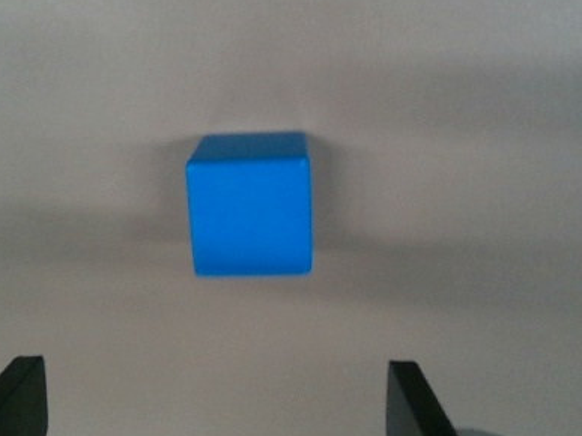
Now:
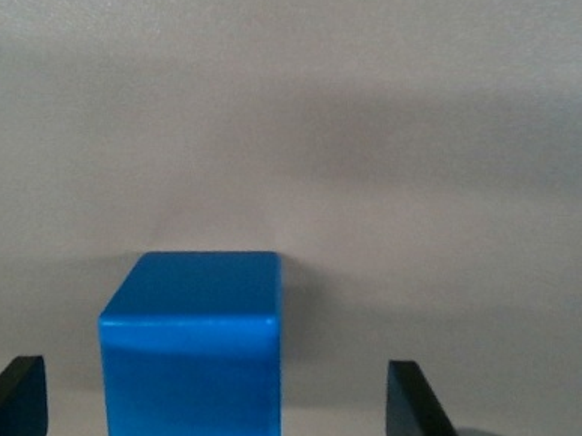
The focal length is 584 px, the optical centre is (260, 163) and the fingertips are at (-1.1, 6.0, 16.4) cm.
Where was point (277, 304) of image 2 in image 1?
[307, 155]
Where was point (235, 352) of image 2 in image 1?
[280, 184]
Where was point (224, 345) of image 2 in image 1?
[272, 179]
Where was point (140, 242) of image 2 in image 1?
[203, 126]
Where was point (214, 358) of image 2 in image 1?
[265, 188]
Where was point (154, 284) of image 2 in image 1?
[219, 146]
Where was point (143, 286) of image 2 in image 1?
[212, 147]
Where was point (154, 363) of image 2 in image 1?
[224, 193]
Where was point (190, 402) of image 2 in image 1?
[249, 220]
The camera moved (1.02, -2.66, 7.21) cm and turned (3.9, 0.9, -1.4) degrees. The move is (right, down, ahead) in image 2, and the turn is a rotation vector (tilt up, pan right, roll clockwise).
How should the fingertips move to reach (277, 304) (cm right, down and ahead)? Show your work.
In image 1: (307, 155)
Lens distortion: small
Corrected for the turn = (307, 155) rotated by (-3.9, -0.9, 1.4) degrees = (298, 196)
Disparity in y = 196 - 304 = -108 px
Pixels from centre = 196 - 163 = 33 px
Depth = (focal length * move down - pixels from centre * move ahead) / disparity = (584 * (-2.66) - 33 * 7.21) / (-108) = (-1553.44 - 237.93) / (-108) = -1791.37 / (-108) = 16.6 cm
Right of the camera = (x - centre x) * depth / focal length = (277 - 260) * 16.6 / 584 = 0.5 cm
Down from the camera = (y - centre y) * depth / focal length = (304 - 163) * 16.6 / 584 = 4.0 cm
Offset = (right, down, depth) - fingertips = (0.5, 4.0, 16.6) - (-1.1, 6.0, 16.4) = (1.6, -2.0, 0.2) cm
Would closing now pinch that exact spot? no
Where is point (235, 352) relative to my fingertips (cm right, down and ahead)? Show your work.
In image 1: (280, 184)
Lens distortion: small
Corrected for the turn = (280, 184) rotated by (-3.9, -0.9, 1.4) degrees = (270, 224)
Disparity in y = 224 - 352 = -128 px
Pixels from centre = 224 - 163 = 61 px
Depth = (focal length * move down - pixels from centre * move ahead) / disparity = (584 * (-2.66) - 61 * 7.21) / (-128) = (-1553.44 - 439.81) / (-128) = -1993.25 / (-128) = 15.6 cm
Right of the camera = (x - centre x) * depth / focal length = (235 - 260) * 15.6 / 584 = -0.7 cm
Down from the camera = (y - centre y) * depth / focal length = (352 - 163) * 15.6 / 584 = 5.0 cm
Offset = (right, down, depth) - fingertips = (-0.7, 5.0, 15.6) - (-1.1, 6.0, 16.4) = (0.4, -1.0, -0.8) cm
Would closing now pinch that exact spot? maybe
